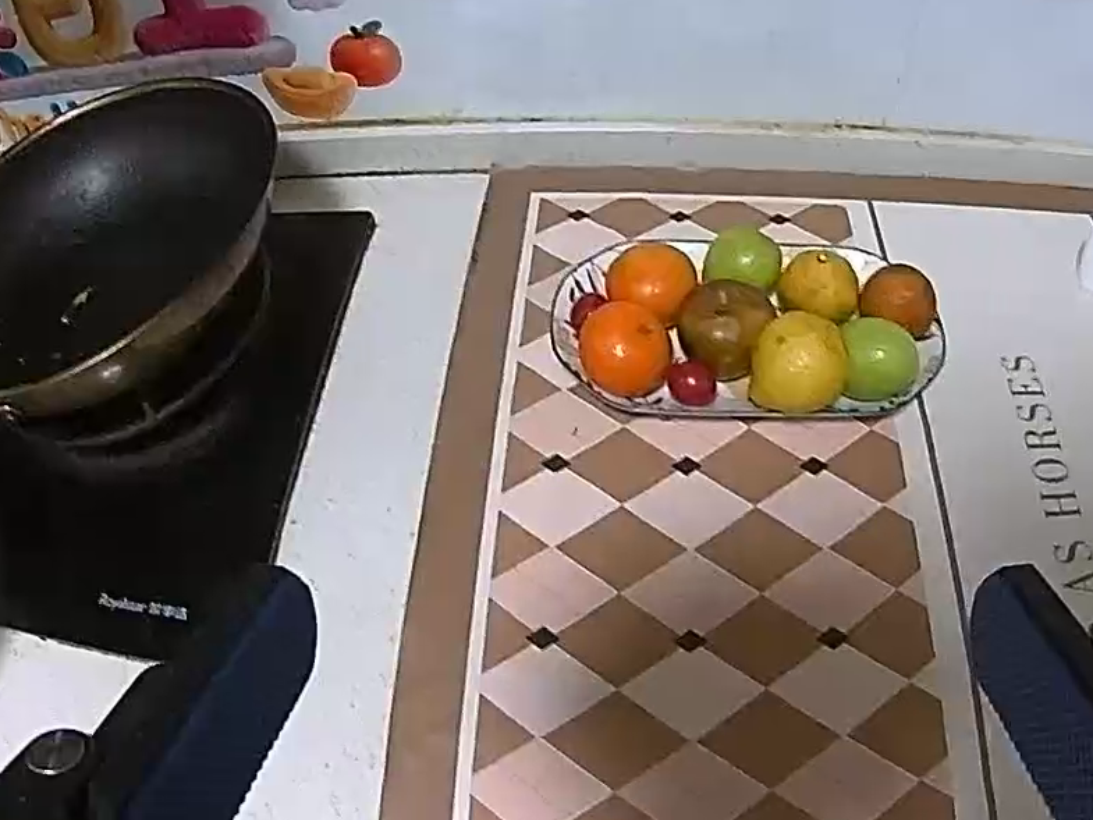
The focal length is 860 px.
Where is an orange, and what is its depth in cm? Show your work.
Location: (620, 345)
Opposite edges: (583, 328), (666, 370)
Span in the image = √((666 − 583)² + (370 − 328)²) = 93 px
Actual span ≈ 5.9 cm
Depth = focal length × actual span ÷ span in the image = 860 × 5.9 ÷ 93 = 54.6 cm
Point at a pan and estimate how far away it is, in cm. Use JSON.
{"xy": [87, 258], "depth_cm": 57.0}
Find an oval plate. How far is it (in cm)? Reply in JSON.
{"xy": [589, 277], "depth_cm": 62.1}
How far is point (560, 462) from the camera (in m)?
0.541
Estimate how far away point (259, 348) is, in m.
0.593
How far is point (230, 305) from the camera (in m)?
0.525
